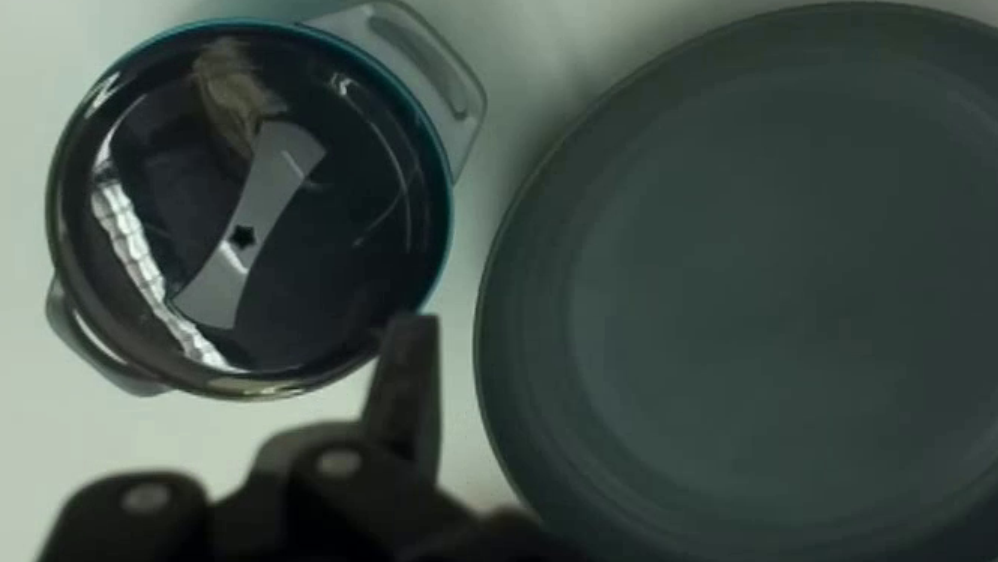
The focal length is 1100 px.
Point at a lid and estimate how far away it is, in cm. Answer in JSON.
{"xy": [335, 248], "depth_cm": 32.0}
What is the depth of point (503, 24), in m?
0.39
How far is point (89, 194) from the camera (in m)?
0.31
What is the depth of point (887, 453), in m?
0.45
